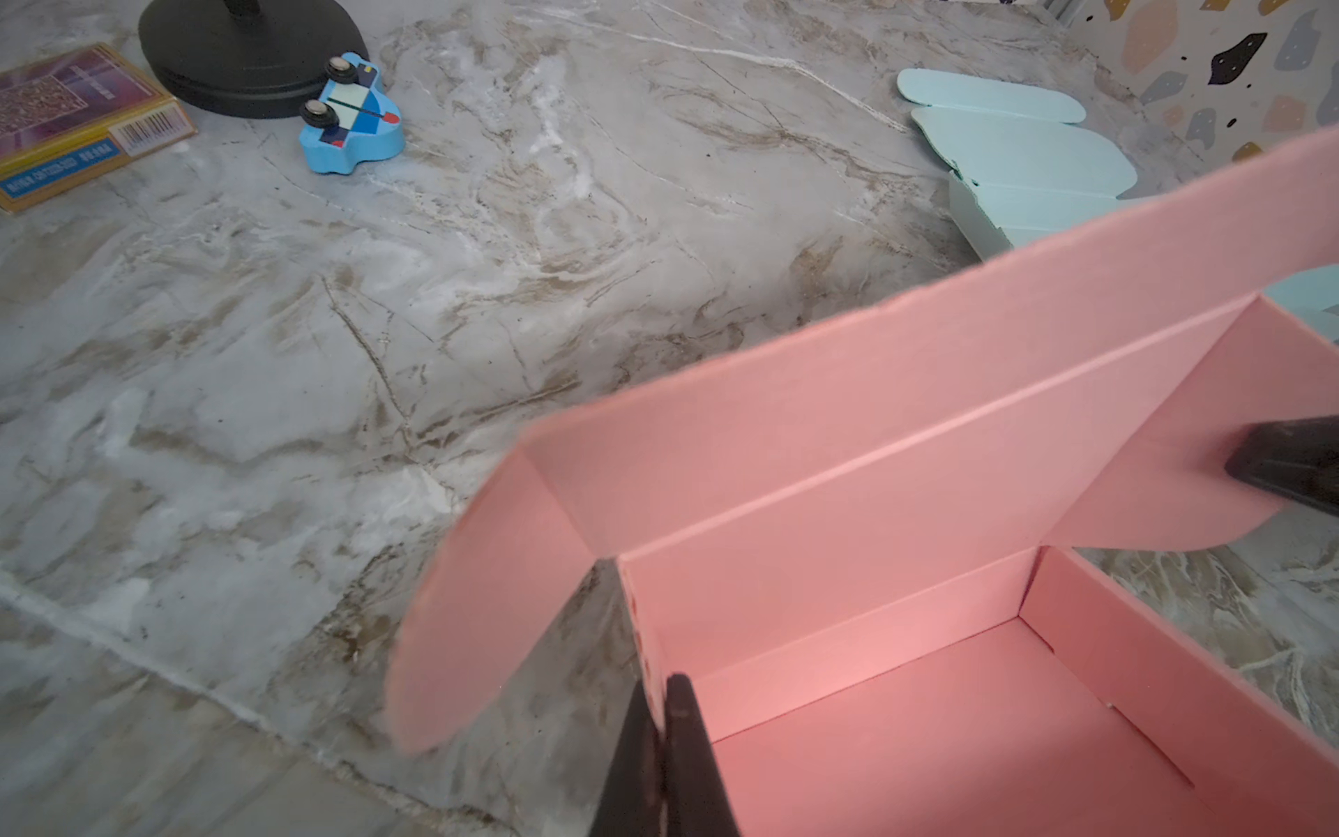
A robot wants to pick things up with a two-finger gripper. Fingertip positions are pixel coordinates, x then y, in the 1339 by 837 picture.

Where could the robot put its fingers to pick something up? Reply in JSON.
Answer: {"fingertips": [[335, 183], [393, 83]]}

